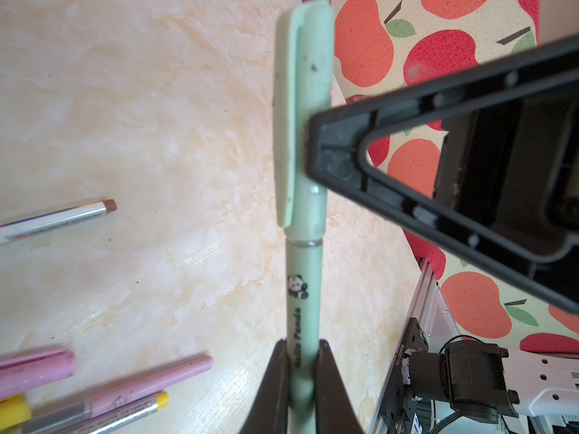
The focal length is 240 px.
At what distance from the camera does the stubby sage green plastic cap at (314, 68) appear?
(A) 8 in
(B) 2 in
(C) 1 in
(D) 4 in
(B)
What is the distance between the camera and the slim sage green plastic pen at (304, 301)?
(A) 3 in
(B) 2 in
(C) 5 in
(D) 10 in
(A)
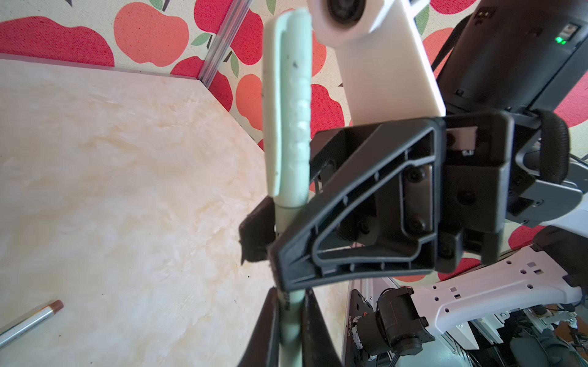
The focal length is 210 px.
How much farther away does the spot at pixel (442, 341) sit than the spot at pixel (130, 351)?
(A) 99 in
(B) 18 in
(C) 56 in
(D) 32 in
(B)
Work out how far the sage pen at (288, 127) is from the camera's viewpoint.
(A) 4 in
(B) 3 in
(B)
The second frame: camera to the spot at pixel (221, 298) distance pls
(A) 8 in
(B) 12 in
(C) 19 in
(B)
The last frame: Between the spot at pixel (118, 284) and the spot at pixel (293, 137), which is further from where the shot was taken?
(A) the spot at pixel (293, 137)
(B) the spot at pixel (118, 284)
(B)
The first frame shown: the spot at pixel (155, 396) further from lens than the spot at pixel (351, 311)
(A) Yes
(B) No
(B)
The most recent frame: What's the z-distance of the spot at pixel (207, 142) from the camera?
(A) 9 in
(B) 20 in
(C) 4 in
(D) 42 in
(B)
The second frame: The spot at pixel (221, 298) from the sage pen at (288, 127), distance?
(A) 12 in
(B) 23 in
(A)
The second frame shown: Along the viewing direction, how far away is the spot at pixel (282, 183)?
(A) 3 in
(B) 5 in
(A)
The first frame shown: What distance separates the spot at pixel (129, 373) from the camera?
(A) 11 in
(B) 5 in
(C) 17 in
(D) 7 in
(D)
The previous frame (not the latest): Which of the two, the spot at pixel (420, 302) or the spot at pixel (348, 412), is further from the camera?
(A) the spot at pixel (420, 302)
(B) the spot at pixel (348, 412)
(A)
